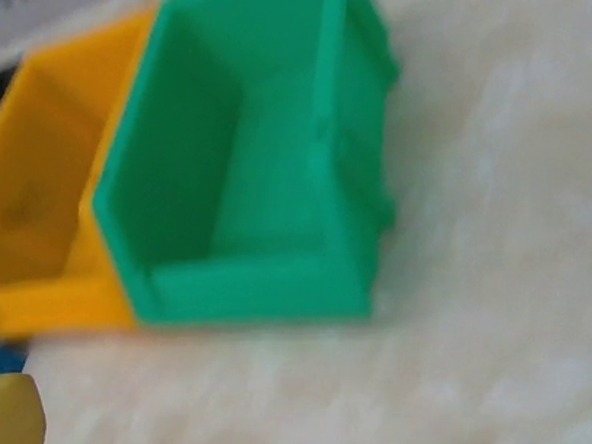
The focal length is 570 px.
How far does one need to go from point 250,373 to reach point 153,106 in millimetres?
143

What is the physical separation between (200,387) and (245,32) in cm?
19.6

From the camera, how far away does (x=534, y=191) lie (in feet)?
0.81

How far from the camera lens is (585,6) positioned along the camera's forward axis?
277 mm

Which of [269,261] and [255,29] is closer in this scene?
[269,261]

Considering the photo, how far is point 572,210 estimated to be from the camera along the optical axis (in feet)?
0.77

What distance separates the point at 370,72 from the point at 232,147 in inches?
4.16

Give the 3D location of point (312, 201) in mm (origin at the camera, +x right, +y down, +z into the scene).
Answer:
(9, -11, 304)

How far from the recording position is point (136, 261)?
27.3 centimetres

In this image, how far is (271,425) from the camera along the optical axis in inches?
10.30

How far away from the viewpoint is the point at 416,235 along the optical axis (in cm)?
26.8

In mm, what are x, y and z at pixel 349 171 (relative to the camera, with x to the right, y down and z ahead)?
(21, -20, 226)

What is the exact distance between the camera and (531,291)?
9.03 inches

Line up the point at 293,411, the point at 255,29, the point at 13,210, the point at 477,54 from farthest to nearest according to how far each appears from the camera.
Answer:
the point at 13,210 > the point at 255,29 > the point at 477,54 > the point at 293,411

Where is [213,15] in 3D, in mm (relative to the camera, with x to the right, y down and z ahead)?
(-47, -117, 319)

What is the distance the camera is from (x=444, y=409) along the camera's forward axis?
8.91 inches

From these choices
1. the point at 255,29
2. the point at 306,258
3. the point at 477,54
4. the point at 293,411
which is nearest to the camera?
the point at 306,258

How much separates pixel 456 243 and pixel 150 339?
0.17m

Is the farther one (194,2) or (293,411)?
(194,2)

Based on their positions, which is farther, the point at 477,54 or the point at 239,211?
the point at 239,211

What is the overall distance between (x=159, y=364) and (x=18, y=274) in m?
0.11

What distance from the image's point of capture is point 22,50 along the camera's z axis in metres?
0.60

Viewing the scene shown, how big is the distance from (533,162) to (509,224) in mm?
33
